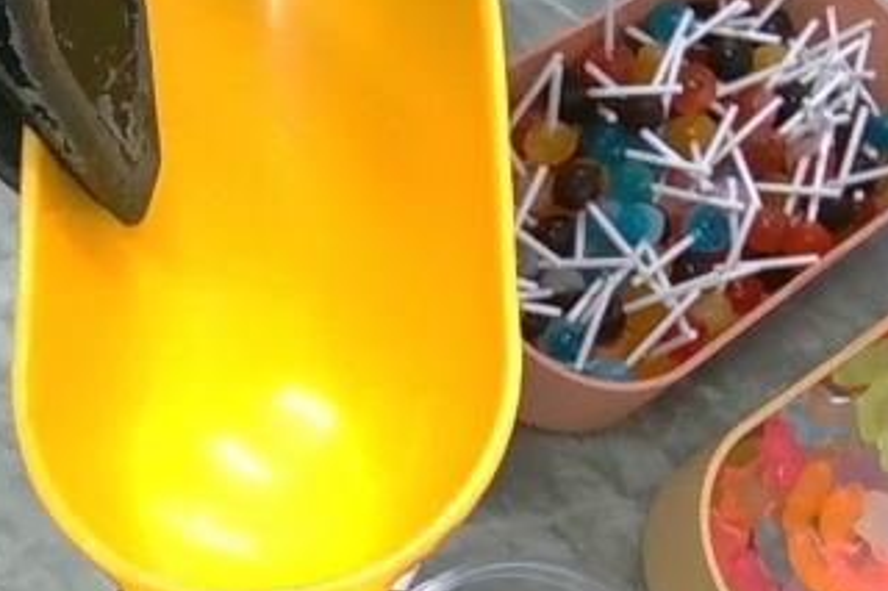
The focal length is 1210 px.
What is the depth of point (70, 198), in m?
0.15
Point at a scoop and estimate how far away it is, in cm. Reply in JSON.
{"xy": [265, 339], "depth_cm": 16.0}
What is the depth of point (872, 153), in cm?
37.8
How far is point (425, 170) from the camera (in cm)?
15.1
